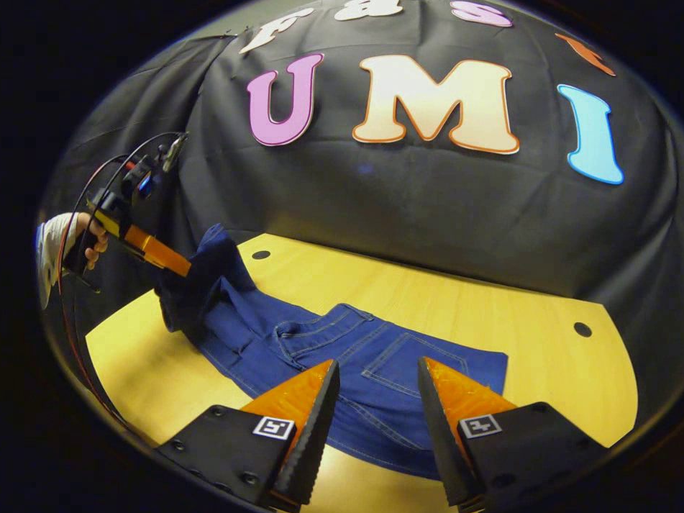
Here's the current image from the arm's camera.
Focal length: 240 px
**Question:** Where along the depth axis is the spot at (x=418, y=142), counting from the camera? (Unit: centimetres)
**Answer:** 42.0cm

**Question:** Estimate how far from the lens the spot at (x=322, y=218) is. (Unit: centimetres)
**Answer:** 63.9cm

**Question:** What is the distance between the camera and the spot at (x=390, y=97)? (Unit: centimetres)
**Answer:** 40.3cm

**Question:** Which one is closer up, the spot at (x=362, y=186) or the spot at (x=490, y=184)?
**Answer:** the spot at (x=490, y=184)

**Question:** Depth of the spot at (x=307, y=214) from the viewer? (Unit: centimetres)
**Answer:** 65.5cm

**Question:** is the spot at (x=451, y=187) closer than 80cm to the camera
(yes/no)
**Answer:** yes

